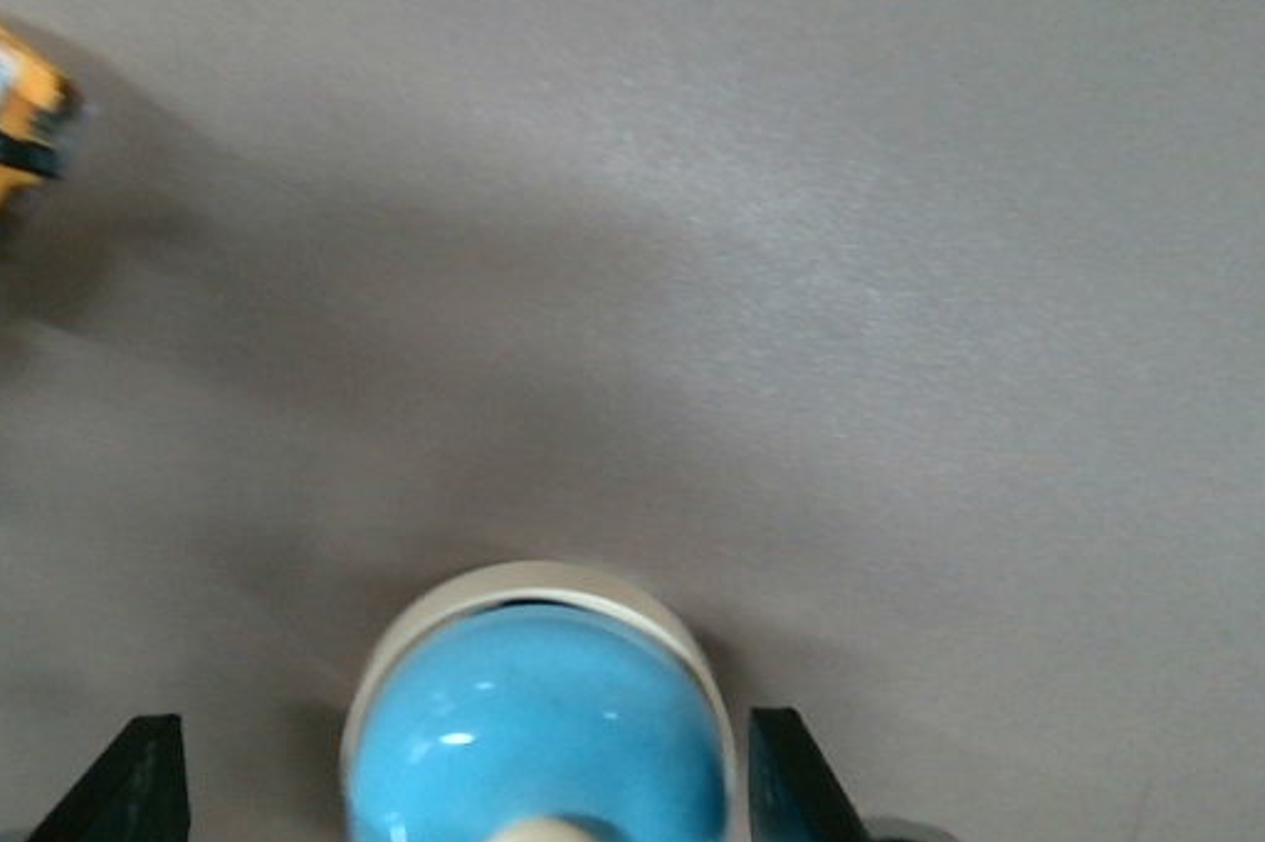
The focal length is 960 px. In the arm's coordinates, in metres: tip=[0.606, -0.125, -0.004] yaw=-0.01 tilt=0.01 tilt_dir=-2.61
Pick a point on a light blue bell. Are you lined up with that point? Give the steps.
Light blue bell: pixel (537, 786)
Spot straight below the gripper: (466, 729)
Offset right in the picture ≈ 0.013 m
Offset up in the picture ≈ 0.009 m (as if seen from straight overhead; perspective puts the point's pixel below the landing spot)
Picture right, in the arm's axes = (cos(yaw), sin(yaw)) = (cos(-0.01), sin(-0.01)) = (1.000, -0.010)
Picture up, in the arm's axes = (-sin(yaw), cos(yaw)) = (0.010, 1.000)
Move = offset right · picture right + offset up · picture up = 0.013 · (1.000, -0.010) + 0.009 · (0.010, 1.000) = (0.013, 0.009) m
Goal = tip + move = (0.606, -0.125) + (0.013, 0.009) = (0.619, -0.116) m
Length of the move = √(0.013² + 0.009²) = 0.016 m
Lined up (within 0.02 m)? 0.016 < 0.02, so yes
